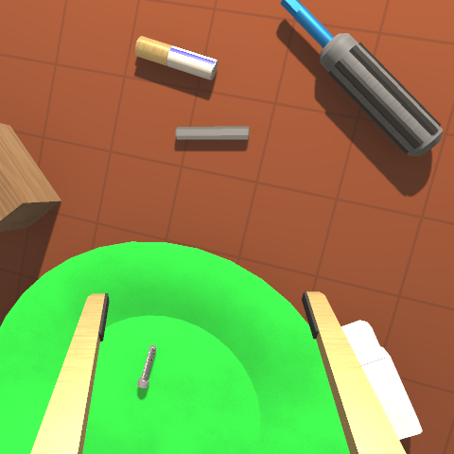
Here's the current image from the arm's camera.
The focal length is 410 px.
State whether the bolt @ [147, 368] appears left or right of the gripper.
left

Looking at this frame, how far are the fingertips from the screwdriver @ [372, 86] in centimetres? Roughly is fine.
13

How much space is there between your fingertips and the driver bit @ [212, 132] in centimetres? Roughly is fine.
10

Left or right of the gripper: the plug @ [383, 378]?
right

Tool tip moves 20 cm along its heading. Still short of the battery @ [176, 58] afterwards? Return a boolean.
false

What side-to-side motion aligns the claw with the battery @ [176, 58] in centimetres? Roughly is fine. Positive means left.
+1

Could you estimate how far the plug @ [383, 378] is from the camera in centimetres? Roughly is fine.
20

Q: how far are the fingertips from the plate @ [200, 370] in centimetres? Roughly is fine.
10

